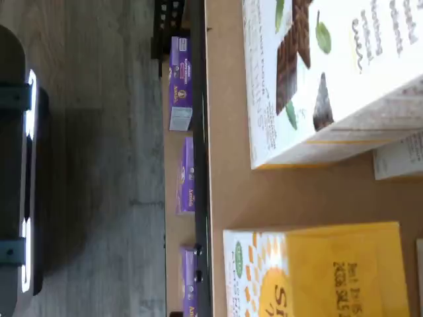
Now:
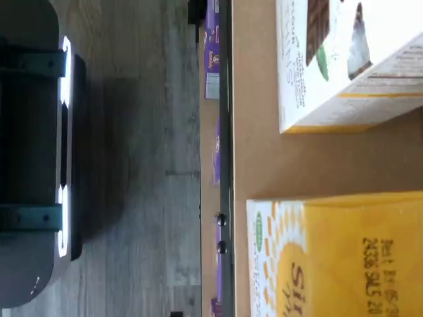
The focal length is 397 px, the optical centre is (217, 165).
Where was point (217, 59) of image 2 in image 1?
[181, 94]
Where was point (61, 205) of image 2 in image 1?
[24, 238]
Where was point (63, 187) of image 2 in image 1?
[26, 220]
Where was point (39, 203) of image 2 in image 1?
[2, 238]
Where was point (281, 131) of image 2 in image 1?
[252, 168]
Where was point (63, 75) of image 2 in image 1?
[29, 108]
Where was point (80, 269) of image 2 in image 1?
[40, 306]
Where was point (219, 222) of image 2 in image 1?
[195, 252]
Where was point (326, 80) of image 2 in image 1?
[295, 129]
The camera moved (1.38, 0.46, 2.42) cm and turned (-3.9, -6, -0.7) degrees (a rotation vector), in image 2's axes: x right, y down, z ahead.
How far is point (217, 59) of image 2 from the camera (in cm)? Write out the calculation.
In image 1: (181, 94)
Lens distortion: small
Without the rotation = (181, 94) rotated by (3.9, 6, 0.7) degrees = (224, 66)
Disparity in x = 224 - 217 = 7 px, too small to triangulate
Depth by eye ≈ 72.7 cm
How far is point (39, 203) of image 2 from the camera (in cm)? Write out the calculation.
In image 1: (2, 238)
Lens distortion: small
Without the rotation = (2, 238) rotated by (3.9, 6, 0.7) degrees = (54, 205)
Disparity in x = 54 - 39 = 15 px
Pixels from centre = 54 - 217 = -163 px
Depth = (focal length · move right - pixels from centre · move ahead) / disparity = (397 · 1.38 - (-163) · 2.42) / 15 = (547.86 - (-394.46)) / 15 = 942.32 / 15 = 62.8 cm
